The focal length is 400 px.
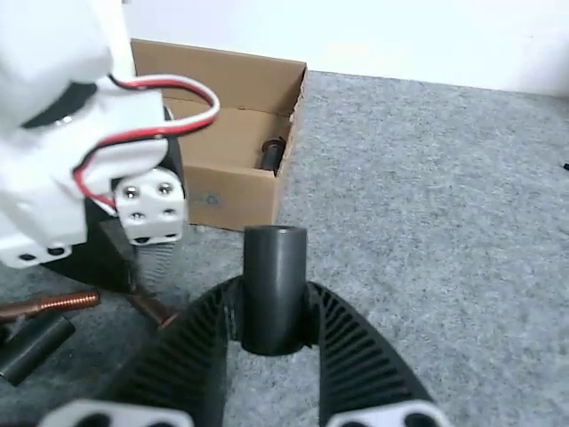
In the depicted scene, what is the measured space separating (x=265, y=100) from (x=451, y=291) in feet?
0.724

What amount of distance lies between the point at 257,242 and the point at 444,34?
372 millimetres

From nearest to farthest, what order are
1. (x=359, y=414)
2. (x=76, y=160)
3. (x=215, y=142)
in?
(x=359, y=414) → (x=76, y=160) → (x=215, y=142)

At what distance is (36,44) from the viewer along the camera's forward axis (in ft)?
0.300

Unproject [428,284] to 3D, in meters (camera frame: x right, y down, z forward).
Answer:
(0.081, 0.043, 0.243)

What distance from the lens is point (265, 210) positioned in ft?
0.803

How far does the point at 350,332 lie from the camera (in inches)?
3.92

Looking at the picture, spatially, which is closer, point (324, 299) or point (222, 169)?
point (324, 299)

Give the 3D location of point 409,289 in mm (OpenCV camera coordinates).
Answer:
(68, 45, 239)

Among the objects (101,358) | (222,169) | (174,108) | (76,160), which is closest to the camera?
(76,160)

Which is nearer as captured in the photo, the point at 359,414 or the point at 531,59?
the point at 359,414

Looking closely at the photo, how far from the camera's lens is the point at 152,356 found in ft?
0.277

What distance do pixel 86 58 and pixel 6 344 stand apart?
15.8 centimetres

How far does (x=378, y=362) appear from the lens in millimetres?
88

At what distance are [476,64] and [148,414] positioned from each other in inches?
17.84

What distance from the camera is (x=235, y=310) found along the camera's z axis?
0.382 feet

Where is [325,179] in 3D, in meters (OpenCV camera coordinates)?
(0.024, -0.027, 0.307)

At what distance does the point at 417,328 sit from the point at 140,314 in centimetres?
15.1

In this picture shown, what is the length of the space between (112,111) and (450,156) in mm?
288

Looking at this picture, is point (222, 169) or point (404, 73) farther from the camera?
point (404, 73)

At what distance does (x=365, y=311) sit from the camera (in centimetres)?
22.6

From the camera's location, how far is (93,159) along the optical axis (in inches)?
4.55

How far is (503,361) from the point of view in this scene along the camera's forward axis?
0.692 ft
